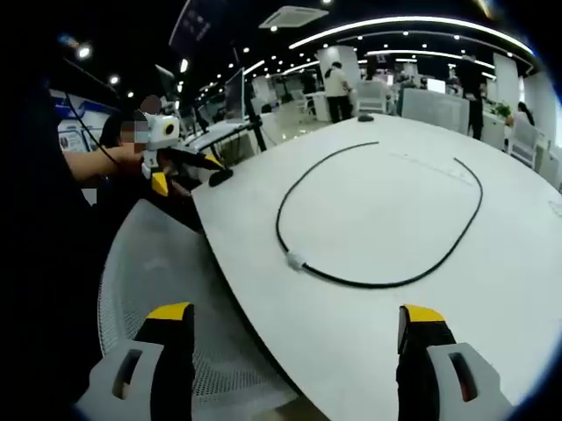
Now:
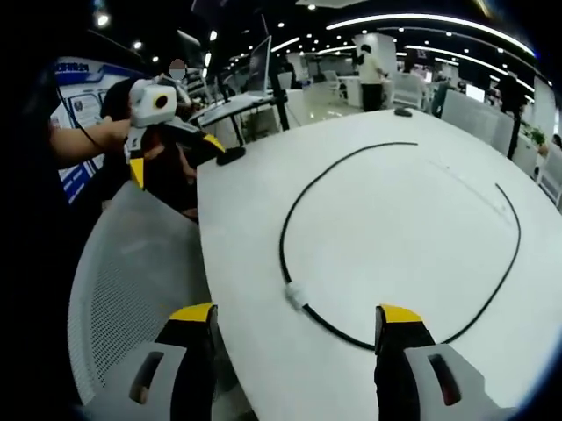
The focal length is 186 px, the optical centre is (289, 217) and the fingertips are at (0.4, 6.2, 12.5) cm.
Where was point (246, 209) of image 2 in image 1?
[243, 213]
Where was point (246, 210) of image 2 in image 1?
[243, 214]
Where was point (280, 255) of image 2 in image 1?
[278, 238]
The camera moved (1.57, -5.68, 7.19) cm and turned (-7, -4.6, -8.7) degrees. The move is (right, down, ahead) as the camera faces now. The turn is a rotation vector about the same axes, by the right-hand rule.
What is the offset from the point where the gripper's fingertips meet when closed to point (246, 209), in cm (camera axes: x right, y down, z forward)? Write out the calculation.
In image 1: (243, 213)
Lens distortion: small
Without the rotation = (243, 213) rotated by (7, 4.6, 8.7) degrees = (261, 185)
Disparity in y = 185 - 209 = -24 px
Pixels from centre = 185 - 217 = -32 px
Depth = (focal length * move down - pixels from centre * move ahead) / disparity = (186 * (-5.68) - (-32) * 7.19) / (-24) = (-1056.48 - (-230.08)) / (-24) = -826.4 / (-24) = 34.4 cm
Right of the camera = (x - centre x) * depth / focal length = (246 - 289) * 34.4 / 186 = -8.0 cm
Down from the camera = (y - centre y) * depth / focal length = (209 - 217) * 34.4 / 186 = -1.5 cm
From the fingertips = (right, down, depth) - fingertips = (-8.0, -1.5, 34.4) - (0.4, 6.2, 12.5) = (-8.4, -7.7, 21.9) cm
Between the fingers? no
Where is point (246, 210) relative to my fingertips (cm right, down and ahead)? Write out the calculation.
In image 1: (243, 214)
Lens distortion: small
Without the rotation = (243, 214) rotated by (7, 4.6, 8.7) degrees = (261, 186)
Disparity in y = 186 - 210 = -24 px
Pixels from centre = 186 - 217 = -31 px
Depth = (focal length * move down - pixels from centre * move ahead) / disparity = (186 * (-5.68) - (-31) * 7.19) / (-24) = (-1056.48 - (-222.89)) / (-24) = -833.59 / (-24) = 34.7 cm
Right of the camera ~ -8.2 cm
Down from the camera ~ -1.4 cm
From the fingertips = (right, down, depth) - fingertips = (-8.2, -1.4, 34.7) - (0.4, 6.2, 12.5) = (-8.6, -7.6, 22.2) cm
Between the fingers? no
